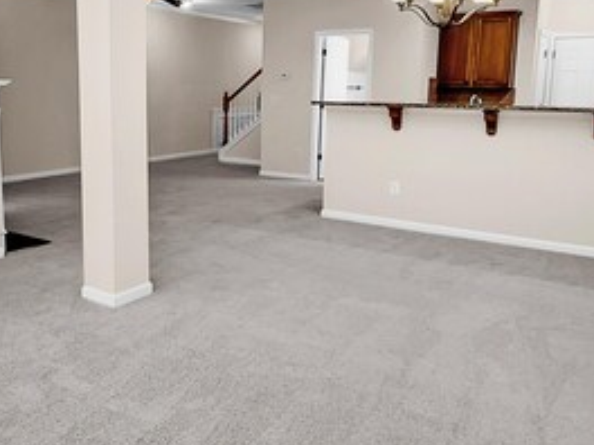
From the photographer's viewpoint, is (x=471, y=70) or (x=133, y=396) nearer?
(x=133, y=396)

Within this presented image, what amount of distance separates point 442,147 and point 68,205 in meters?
3.90

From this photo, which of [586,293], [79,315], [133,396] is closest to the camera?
[133,396]

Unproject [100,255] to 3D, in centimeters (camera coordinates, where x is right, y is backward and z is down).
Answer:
(-121, -337, 19)

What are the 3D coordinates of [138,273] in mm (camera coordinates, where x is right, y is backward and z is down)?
(-1018, -3519, 302)

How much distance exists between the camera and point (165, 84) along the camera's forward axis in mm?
9445

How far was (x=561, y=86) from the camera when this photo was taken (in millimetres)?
8738

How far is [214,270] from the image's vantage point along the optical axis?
13.5ft

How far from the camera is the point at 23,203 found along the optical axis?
614 centimetres

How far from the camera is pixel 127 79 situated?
3.20 m

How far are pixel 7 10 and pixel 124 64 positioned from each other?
5.16m

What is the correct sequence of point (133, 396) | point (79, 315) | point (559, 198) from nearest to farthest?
1. point (133, 396)
2. point (79, 315)
3. point (559, 198)

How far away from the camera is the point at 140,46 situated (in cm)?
327

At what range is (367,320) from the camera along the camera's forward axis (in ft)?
11.2

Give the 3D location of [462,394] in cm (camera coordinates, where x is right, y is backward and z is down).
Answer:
(68, -268, 73)

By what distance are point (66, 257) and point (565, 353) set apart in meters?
3.30

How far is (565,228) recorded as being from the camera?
5.12 m

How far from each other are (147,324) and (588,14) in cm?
810

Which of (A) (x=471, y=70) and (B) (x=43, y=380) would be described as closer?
(B) (x=43, y=380)

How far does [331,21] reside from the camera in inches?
310

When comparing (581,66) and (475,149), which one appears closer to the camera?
(475,149)

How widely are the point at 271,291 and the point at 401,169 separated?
2.41 m

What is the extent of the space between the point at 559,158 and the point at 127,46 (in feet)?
11.9
